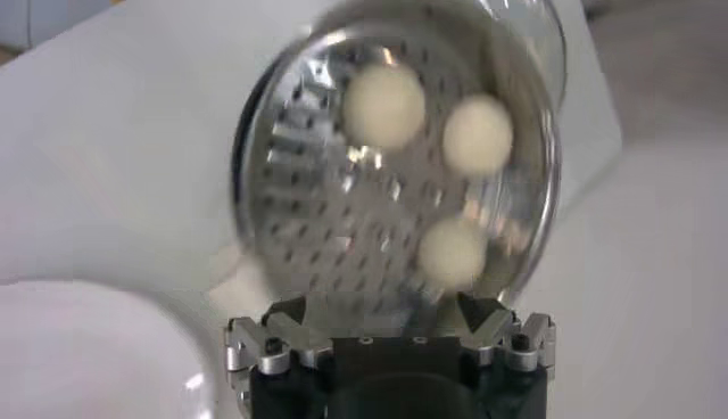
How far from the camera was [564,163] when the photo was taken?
2.191 feet

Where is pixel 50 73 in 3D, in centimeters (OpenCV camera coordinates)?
(-30.9, -13.6, 36.3)

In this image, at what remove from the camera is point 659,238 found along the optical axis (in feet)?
1.843

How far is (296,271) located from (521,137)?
261mm

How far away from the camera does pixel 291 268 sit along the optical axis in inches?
13.48

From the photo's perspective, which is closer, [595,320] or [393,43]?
[393,43]

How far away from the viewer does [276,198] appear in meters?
0.324

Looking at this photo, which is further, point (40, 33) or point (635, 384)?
point (40, 33)

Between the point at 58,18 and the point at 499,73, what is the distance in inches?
33.95

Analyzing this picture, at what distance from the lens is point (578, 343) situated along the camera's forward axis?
49.5cm

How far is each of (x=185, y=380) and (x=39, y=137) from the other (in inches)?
11.98

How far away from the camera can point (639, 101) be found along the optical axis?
0.860 m

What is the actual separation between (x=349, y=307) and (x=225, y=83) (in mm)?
290

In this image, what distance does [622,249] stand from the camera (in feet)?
1.887

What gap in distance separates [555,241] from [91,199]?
0.669 m

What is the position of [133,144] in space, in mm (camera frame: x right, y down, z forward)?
(-252, -75, 402)

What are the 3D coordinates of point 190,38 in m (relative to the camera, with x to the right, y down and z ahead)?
(-0.195, -0.193, 0.412)

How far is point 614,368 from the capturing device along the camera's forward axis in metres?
0.450

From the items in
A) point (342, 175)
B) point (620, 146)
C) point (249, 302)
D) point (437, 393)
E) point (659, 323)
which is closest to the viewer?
point (437, 393)

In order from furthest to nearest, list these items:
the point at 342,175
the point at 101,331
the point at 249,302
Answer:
the point at 101,331 > the point at 342,175 > the point at 249,302

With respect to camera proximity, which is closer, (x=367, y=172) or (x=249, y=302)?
(x=249, y=302)

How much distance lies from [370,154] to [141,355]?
34.6cm

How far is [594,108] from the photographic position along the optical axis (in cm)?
68.8
